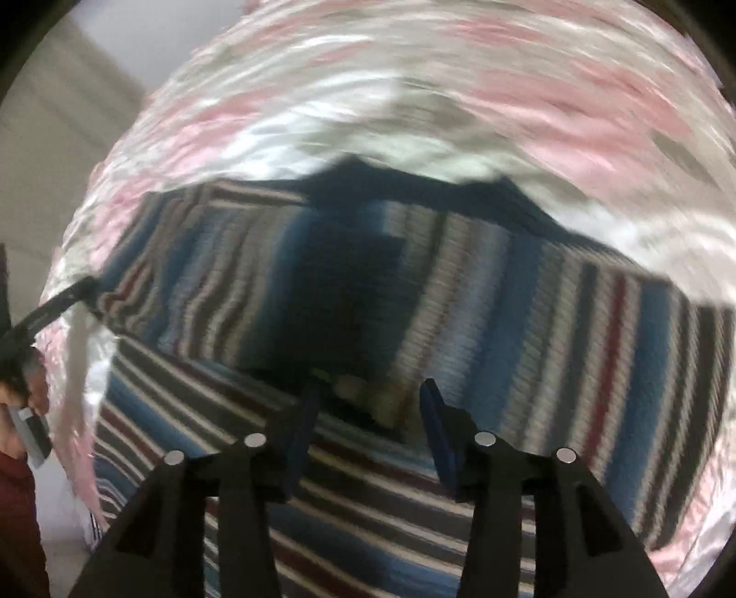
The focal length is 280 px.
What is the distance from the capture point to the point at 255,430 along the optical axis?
0.17 meters

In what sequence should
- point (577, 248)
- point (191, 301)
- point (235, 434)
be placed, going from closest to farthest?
point (577, 248)
point (235, 434)
point (191, 301)

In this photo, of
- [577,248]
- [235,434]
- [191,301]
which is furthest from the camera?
[191,301]

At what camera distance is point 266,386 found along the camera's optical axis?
17.4cm

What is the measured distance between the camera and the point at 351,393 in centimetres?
16.0

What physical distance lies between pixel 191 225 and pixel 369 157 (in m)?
0.18

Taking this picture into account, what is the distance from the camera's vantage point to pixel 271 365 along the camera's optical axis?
0.18m

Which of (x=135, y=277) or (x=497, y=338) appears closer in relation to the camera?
(x=497, y=338)

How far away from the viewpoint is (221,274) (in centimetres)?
19.9

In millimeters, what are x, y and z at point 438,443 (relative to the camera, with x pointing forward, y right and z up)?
(86, 23, -44)

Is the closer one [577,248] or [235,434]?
[577,248]

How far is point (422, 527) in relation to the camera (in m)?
0.13

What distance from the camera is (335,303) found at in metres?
0.17

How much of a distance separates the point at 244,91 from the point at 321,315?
0.38 metres

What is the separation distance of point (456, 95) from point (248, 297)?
26.8 centimetres

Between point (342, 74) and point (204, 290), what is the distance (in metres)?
0.29

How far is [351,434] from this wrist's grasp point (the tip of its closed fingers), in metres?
0.04

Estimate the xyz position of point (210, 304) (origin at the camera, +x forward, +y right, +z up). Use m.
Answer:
(0.195, -0.122, 0.006)

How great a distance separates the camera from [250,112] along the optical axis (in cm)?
26.7

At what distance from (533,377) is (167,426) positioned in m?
0.27

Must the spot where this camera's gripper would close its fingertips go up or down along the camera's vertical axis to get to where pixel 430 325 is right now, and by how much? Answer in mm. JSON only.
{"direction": "up", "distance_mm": 29}

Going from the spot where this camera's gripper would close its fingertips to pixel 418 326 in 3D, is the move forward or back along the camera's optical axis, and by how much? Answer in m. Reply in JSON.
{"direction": "forward", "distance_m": 0.029}

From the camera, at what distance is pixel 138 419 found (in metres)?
0.18

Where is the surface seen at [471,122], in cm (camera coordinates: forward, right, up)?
(19.7, 9.1, 16.8)

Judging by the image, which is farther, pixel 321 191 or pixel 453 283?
pixel 321 191

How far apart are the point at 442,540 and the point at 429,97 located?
356mm

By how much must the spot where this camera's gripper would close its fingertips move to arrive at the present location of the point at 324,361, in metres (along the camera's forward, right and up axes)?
(0.038, -0.027, 0.007)
